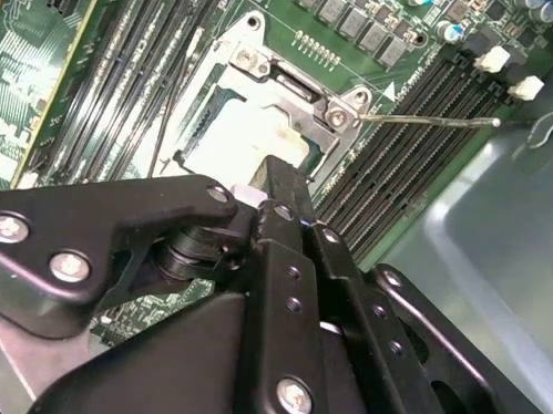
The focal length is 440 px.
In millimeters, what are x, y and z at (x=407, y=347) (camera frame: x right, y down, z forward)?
(26, 28, 89)

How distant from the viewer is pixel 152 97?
188mm

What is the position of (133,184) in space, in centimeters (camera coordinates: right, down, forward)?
(-3.2, -0.5, 9.6)

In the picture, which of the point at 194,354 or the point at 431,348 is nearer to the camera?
the point at 194,354

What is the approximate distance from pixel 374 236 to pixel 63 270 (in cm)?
18.4

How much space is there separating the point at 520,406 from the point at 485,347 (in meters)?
0.073

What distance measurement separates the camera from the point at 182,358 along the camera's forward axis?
6.7 centimetres

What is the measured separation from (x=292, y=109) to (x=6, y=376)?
0.152m

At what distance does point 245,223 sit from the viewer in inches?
4.70

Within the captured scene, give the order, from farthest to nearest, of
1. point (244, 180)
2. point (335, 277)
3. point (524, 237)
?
point (244, 180) → point (524, 237) → point (335, 277)

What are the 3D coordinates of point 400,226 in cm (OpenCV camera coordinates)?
(6.3, 1.0, 22.9)

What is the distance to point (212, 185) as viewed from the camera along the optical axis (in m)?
0.115

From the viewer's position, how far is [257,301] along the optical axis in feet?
0.267

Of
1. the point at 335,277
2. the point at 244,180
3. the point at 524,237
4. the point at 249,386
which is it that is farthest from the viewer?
the point at 244,180

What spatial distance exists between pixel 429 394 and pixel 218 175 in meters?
0.142

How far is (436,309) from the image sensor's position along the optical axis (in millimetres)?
117

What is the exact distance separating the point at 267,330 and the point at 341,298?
0.031 meters

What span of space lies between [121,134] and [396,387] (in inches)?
6.41

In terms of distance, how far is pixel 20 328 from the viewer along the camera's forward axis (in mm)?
64

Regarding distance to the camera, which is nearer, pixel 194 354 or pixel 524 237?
pixel 194 354

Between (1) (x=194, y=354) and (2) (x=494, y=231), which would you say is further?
(2) (x=494, y=231)

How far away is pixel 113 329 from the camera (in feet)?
0.818

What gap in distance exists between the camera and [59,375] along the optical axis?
0.200 ft
